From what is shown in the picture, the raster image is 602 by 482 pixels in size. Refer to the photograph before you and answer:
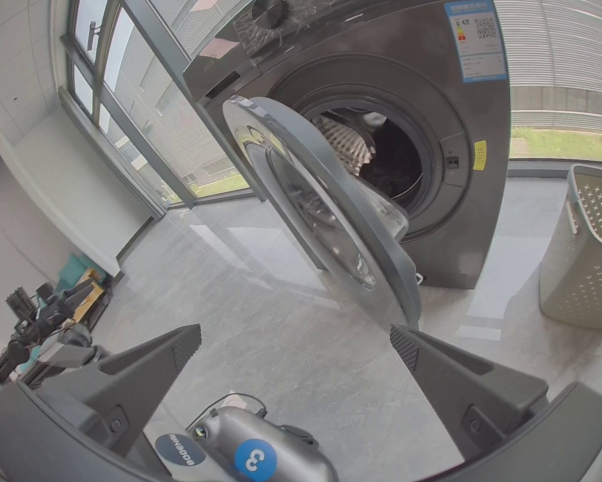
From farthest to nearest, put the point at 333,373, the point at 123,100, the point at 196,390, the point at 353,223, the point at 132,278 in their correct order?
1. the point at 132,278
2. the point at 123,100
3. the point at 196,390
4. the point at 333,373
5. the point at 353,223

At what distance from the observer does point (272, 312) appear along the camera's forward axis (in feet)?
2.773

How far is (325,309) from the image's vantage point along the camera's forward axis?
0.746 m

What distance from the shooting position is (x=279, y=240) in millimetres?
1151

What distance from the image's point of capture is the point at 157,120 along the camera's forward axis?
1.478m

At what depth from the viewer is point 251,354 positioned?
2.455ft

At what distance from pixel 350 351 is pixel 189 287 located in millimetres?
1124

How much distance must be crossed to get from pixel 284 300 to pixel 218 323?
0.384 m

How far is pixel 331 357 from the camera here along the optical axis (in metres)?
0.620

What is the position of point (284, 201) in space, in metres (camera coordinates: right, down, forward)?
(-0.042, -0.101, 0.513)

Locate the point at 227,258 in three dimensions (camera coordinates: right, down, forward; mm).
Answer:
(-480, 117, 1280)

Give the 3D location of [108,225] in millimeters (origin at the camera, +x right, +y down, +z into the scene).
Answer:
(-3238, -206, 2576)

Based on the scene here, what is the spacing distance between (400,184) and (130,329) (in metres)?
2.017

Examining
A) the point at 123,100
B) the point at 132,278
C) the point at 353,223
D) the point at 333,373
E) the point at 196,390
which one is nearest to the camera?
the point at 353,223

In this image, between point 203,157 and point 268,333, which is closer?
point 268,333

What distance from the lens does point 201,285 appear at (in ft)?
3.970

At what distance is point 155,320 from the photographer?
1189mm

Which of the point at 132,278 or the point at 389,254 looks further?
the point at 132,278

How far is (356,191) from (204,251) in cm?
156.6

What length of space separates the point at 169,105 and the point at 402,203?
1864 mm

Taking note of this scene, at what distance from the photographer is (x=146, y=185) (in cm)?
280.4

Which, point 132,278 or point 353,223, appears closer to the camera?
point 353,223

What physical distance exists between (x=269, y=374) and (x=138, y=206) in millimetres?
3811
